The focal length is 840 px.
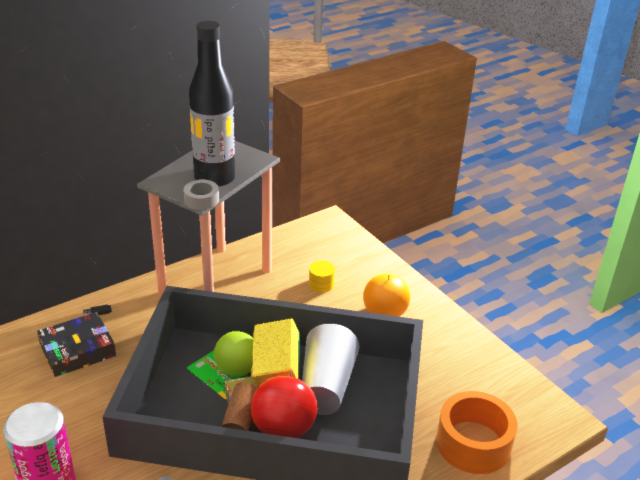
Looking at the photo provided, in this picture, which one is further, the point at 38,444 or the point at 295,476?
the point at 295,476

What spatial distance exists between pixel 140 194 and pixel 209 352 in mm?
489

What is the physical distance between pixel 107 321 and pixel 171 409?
0.22 m

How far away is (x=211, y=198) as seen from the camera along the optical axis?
1.16m

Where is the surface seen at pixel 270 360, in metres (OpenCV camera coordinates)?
(-0.066, 0.161, 1.122)

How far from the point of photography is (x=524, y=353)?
7.594 feet

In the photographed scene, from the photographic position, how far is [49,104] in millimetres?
1408

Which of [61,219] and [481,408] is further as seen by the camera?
[61,219]

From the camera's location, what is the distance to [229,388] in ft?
3.74

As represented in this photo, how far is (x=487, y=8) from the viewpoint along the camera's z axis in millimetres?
4151

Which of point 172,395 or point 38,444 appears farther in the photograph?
point 172,395

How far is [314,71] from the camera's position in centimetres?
265.5

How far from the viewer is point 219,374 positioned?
47.15 inches

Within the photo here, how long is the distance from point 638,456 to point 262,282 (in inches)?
46.54

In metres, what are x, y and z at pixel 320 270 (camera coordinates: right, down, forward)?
(0.001, 0.049, 1.351)

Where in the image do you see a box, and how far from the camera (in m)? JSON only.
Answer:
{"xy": [76, 344], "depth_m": 1.201}

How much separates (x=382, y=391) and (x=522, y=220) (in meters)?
1.78

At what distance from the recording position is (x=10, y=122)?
4.543 feet
